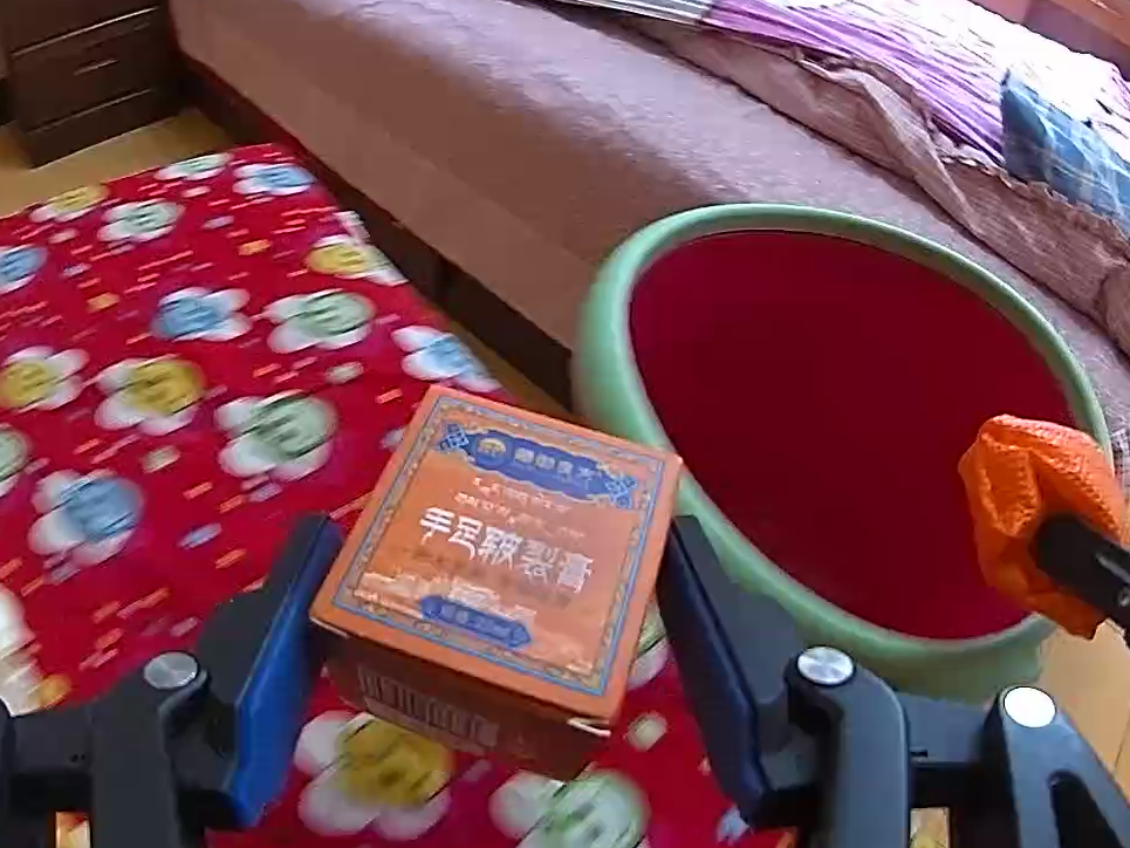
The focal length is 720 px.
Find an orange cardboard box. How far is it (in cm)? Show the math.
Pixel: (504, 545)
Edges: (348, 536), (641, 623)
Span in the image = √((641 - 348)² + (623 - 536)²) = 306 px
True span ≈ 4.3 cm
Depth = focal length · true span / span in the image = 720 · 4.3 / 306 = 10.1 cm
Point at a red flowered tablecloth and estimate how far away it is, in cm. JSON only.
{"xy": [70, 391], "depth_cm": 23.9}
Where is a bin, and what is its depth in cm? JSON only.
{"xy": [611, 322], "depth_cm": 25.5}
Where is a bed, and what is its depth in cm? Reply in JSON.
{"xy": [635, 61], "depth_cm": 83.6}
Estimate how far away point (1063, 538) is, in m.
0.155
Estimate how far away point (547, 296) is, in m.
0.883
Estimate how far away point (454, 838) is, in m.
0.148
